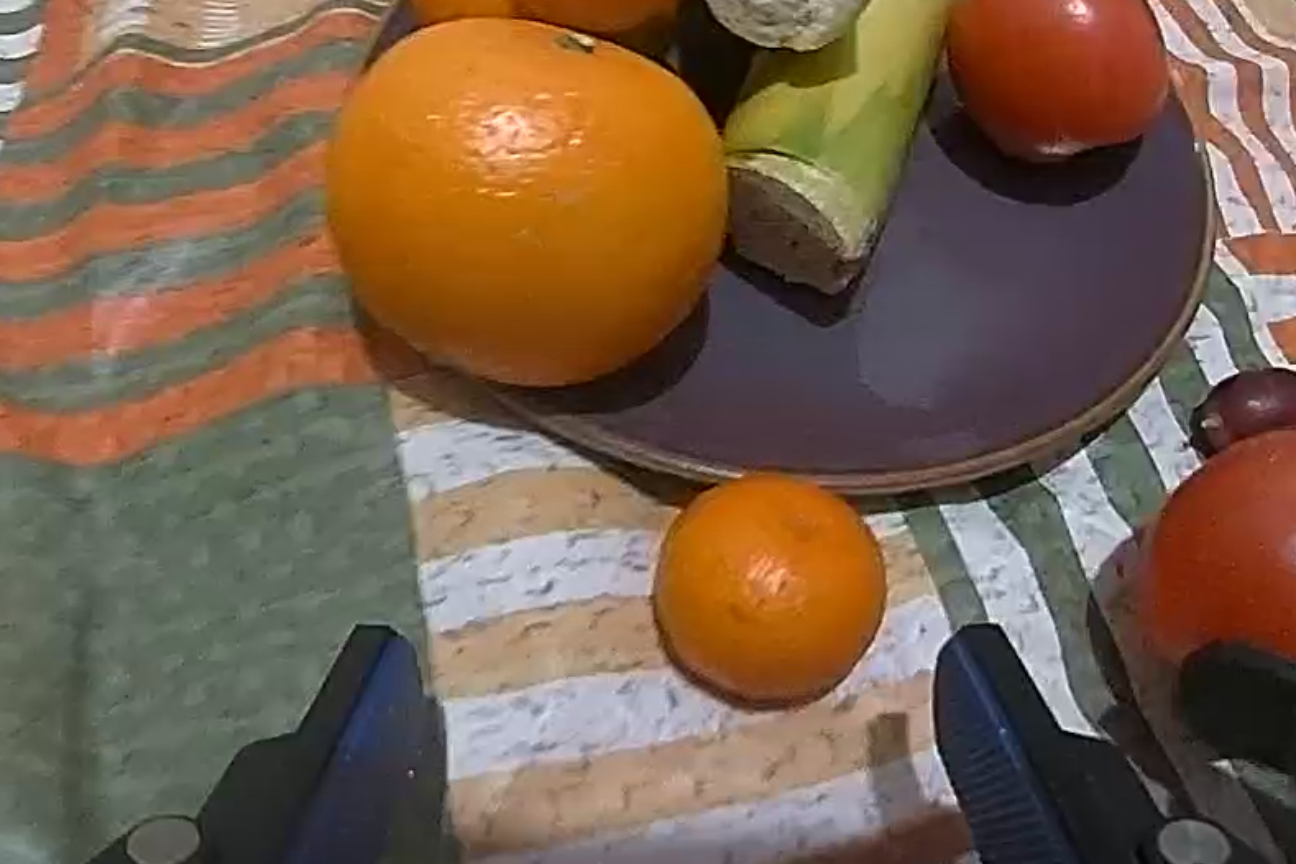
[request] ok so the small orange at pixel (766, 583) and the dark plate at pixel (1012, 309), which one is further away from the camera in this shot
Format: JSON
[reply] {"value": "dark plate"}
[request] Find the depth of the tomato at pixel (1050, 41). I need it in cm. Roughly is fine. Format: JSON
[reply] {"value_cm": 19}
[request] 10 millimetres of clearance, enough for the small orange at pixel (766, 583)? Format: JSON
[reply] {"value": false}
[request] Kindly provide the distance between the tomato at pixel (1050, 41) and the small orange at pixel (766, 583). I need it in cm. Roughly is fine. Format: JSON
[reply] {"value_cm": 13}
